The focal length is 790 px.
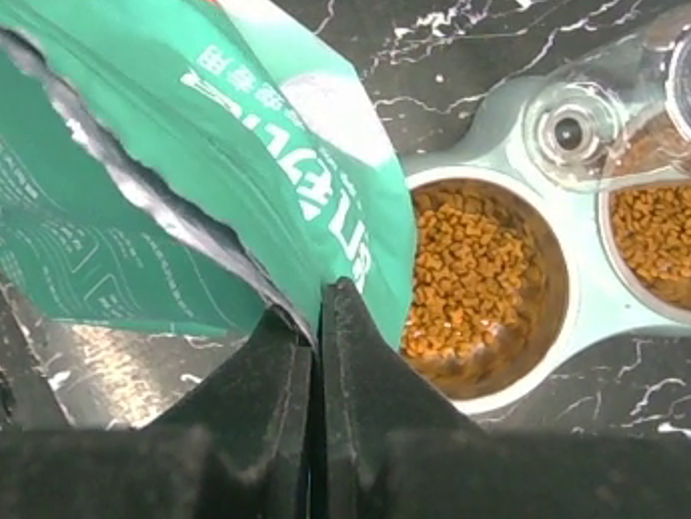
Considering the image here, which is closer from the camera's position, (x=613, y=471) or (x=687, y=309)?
(x=613, y=471)

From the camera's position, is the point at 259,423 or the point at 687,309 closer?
the point at 259,423

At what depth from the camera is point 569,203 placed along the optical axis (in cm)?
43.7

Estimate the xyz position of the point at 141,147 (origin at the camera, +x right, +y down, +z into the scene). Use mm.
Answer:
(-34, -19, 130)

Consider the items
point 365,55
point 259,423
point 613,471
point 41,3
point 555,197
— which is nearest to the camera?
point 613,471

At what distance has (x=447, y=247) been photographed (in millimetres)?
460

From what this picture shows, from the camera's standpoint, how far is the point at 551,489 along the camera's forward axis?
0.109 feet

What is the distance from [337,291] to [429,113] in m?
0.361

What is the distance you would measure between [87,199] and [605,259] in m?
0.330

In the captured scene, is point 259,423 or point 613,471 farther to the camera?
point 259,423

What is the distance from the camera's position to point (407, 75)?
47.7 centimetres

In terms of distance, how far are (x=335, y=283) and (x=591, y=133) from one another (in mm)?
324

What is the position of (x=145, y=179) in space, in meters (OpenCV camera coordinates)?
(-0.033, -0.013, 0.129)

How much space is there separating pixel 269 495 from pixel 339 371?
0.054 m

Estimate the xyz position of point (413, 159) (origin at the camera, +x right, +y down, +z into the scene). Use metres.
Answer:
(0.040, -0.060, 0.462)

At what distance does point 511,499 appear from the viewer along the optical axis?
0.033m

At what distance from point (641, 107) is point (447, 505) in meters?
0.288

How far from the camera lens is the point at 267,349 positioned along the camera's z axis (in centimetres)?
10.6

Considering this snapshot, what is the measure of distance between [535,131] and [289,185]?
31.1 cm

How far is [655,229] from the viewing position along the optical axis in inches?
18.91

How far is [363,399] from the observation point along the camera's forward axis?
8.9 cm

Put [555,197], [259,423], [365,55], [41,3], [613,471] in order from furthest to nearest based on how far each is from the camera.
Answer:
[365,55], [555,197], [41,3], [259,423], [613,471]

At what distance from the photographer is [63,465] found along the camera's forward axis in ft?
0.109
